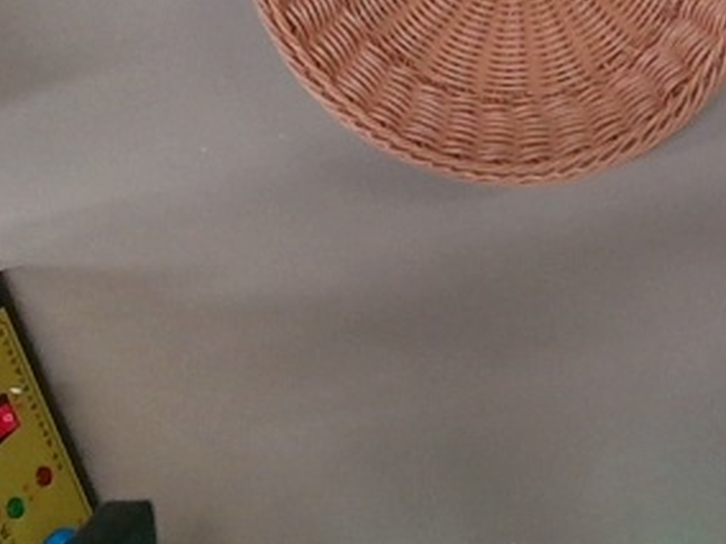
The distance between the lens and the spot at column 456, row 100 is 59 centimeters.
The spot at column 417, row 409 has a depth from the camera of 71 centimeters.
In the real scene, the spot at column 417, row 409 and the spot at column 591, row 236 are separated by 18 centimeters, point to point.
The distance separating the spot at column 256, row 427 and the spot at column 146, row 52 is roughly 27 centimeters.
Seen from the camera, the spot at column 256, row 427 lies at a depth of 74 centimeters.
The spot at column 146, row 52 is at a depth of 65 centimeters.
